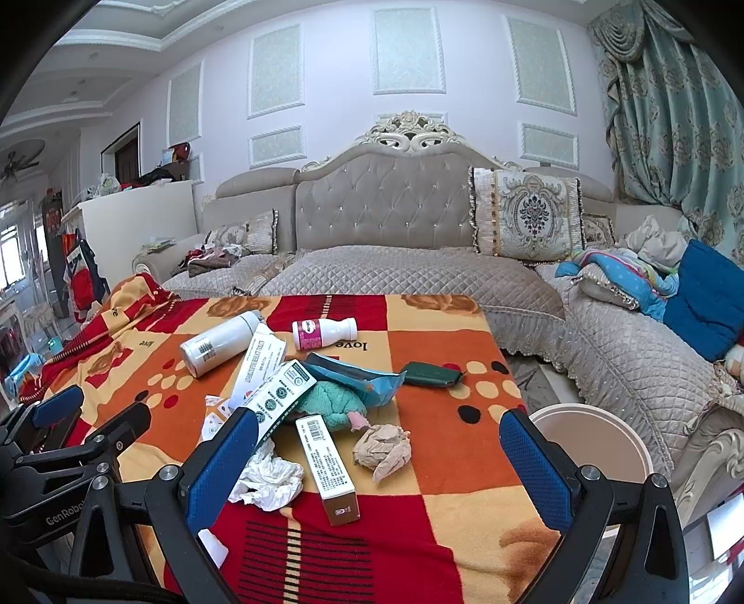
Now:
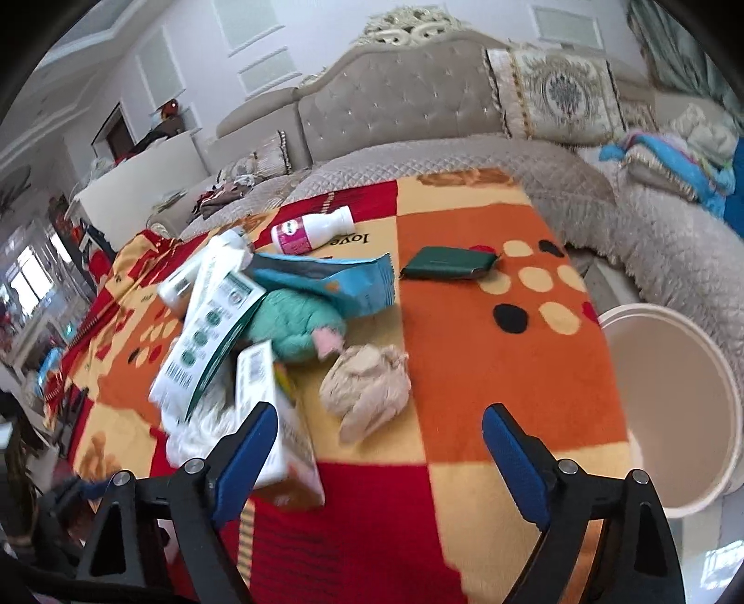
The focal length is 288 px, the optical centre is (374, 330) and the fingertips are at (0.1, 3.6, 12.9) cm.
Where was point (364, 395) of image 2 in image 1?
[391, 452]
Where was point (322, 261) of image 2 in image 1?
[357, 367]
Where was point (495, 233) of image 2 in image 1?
[461, 354]
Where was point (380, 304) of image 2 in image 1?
[388, 400]
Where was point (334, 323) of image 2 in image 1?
[361, 409]
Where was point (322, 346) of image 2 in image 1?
[357, 422]
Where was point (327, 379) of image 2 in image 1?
[361, 442]
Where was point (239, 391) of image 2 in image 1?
[306, 444]
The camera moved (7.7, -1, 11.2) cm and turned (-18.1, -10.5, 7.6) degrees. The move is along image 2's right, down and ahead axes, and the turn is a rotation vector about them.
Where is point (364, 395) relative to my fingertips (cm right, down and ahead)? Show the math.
In image 1: (391, 452)
Lens distortion: small
Without the rotation = (391, 452) rotated by (18.1, 10.5, -7.6) degrees = (452, 350)
Shift in x = 452 - 364 = 88 px
Pixels from centre = 452 - 374 = 78 px
Depth = (focal length * move right - pixels from centre * move ahead) / shift = (288 * 7.7 - 78 * 11.2) / 88 = (2217.6 - 873.6) / 88 = 1344 / 88 = 15.3 cm
Right of the camera = (x - centre x) * depth / focal length = (364 - 374) * 15.3 / 288 = -0.5 cm
Down from the camera = (y - centre y) * depth / focal length = (395 - 330) * 15.3 / 288 = 3.5 cm
Offset = (right, down, depth) - fingertips = (-0.5, 3.5, 15.3) - (0.1, 3.6, 12.9) = (-0.6, -0.1, 2.4) cm
Would closing now pinch that exact spot? no
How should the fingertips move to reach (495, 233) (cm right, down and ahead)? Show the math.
In image 1: (461, 354)
Lens distortion: too large to triangulate
Depth by eye: about 29.3 cm
Right of the camera: about 13.7 cm
Down from the camera: about -10.9 cm
Offset = (right, down, depth) - fingertips = (13.7, -10.9, 29.3) - (0.1, 3.6, 12.9) = (13.6, -14.5, 16.4) cm
Would closing now pinch that exact spot? no
